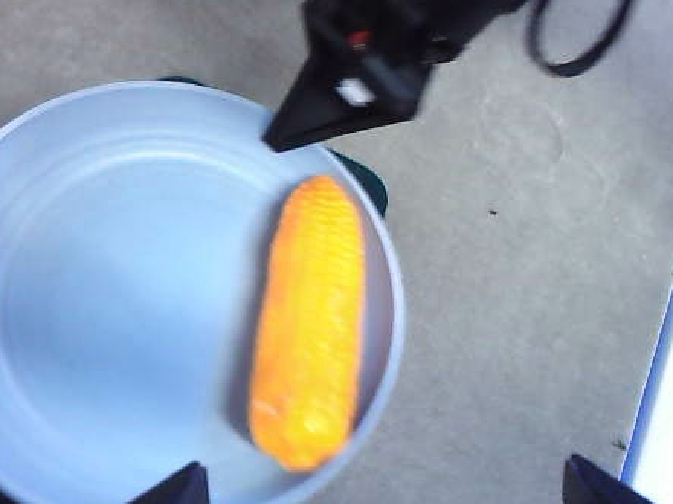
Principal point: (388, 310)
1. Determine where the corn lies with respect to the gripper's fingertips, reporting x, y, z in millimetres with camera axes x right, y down, z forward.
(-37, -23, 195)
